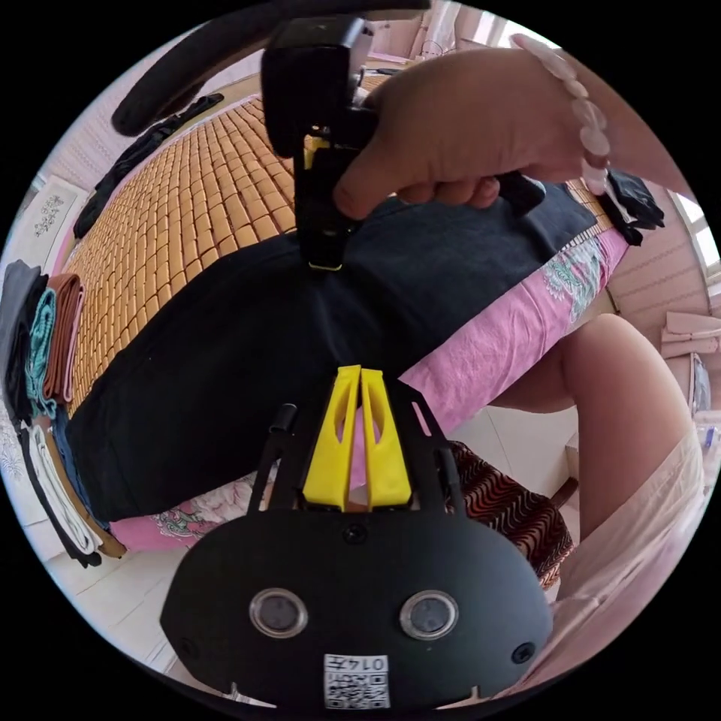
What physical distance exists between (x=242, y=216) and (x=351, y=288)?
20.6cm

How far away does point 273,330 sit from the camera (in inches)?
7.37

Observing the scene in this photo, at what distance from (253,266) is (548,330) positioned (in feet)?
1.296

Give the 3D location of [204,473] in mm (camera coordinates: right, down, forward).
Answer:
(-180, 121, 183)

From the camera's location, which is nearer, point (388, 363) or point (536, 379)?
point (388, 363)

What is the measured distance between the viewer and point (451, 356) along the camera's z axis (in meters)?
0.211

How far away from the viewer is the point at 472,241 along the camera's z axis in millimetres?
214

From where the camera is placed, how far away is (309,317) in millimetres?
188

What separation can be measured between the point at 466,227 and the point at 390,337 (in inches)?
7.31

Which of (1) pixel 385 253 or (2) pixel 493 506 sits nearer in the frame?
(1) pixel 385 253

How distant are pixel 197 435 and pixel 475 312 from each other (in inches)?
12.95

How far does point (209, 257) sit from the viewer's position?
0.696ft

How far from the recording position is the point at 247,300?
0.631ft

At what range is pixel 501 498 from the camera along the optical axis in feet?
1.090

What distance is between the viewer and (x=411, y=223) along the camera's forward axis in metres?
0.214

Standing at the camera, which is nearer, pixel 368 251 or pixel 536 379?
pixel 368 251

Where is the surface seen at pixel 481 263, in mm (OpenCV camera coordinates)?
(142, -124, 212)

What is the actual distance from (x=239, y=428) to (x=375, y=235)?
24.8 cm

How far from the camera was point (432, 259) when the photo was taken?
8.27 inches

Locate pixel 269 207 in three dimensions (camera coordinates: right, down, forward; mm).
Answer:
(-126, -217, 222)

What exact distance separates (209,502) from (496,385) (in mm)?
400
